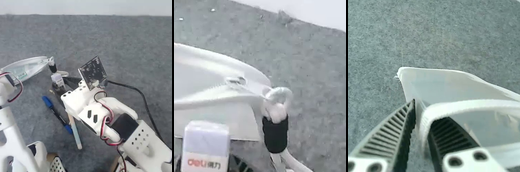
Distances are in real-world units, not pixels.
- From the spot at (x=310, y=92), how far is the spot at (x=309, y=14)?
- 17.5 cm.
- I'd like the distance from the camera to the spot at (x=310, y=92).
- 42.0 cm.
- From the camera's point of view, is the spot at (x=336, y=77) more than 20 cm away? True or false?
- True.
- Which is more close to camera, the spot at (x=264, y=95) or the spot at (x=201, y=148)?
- The spot at (x=201, y=148).
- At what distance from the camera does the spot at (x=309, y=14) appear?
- 53.9 cm.
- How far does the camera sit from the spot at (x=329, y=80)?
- 43.5 cm.
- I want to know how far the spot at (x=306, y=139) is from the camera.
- 36.3 cm.
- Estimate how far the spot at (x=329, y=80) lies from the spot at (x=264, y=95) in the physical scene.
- 26.2 cm.
